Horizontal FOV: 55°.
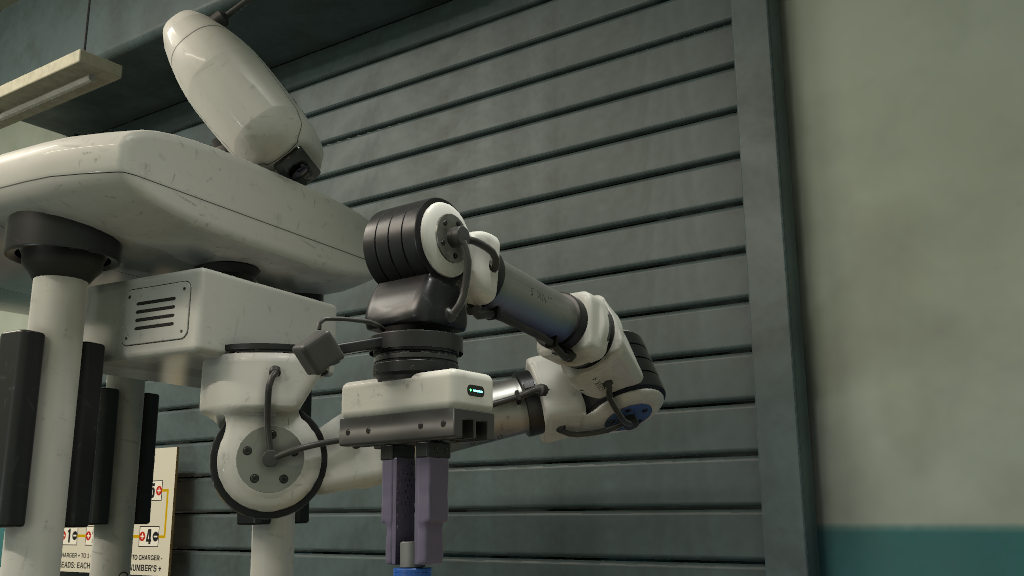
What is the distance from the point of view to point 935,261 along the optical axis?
1317 millimetres

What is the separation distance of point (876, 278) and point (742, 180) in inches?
9.36

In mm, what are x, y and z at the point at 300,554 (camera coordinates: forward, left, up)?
(1868, 404, -509)

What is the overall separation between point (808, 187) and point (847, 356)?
0.844 feet

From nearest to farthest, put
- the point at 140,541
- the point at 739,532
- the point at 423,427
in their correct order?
the point at 423,427 < the point at 739,532 < the point at 140,541

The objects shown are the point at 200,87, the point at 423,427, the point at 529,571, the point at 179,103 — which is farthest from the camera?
the point at 179,103

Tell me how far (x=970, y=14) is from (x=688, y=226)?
0.487m

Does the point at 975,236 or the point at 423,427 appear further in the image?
the point at 975,236

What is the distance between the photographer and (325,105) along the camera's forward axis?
206.1 cm

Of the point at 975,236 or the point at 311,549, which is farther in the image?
the point at 311,549

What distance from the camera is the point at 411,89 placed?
192.3 centimetres

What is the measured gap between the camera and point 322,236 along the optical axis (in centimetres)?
106.5

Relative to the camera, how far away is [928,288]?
4.317 feet

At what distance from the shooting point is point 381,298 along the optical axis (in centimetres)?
72.7

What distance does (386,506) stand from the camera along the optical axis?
70.5 centimetres

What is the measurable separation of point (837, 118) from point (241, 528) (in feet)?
4.488

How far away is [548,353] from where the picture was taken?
2.973ft

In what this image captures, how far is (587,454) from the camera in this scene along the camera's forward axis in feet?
5.077

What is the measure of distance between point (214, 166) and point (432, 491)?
424 mm

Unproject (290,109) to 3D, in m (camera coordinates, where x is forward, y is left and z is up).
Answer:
(1.004, 0.227, 0.183)

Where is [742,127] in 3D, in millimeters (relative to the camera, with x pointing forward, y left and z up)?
(1462, -345, 240)

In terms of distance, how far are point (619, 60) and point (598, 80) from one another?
1.91 inches

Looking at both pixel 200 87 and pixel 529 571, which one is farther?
pixel 529 571
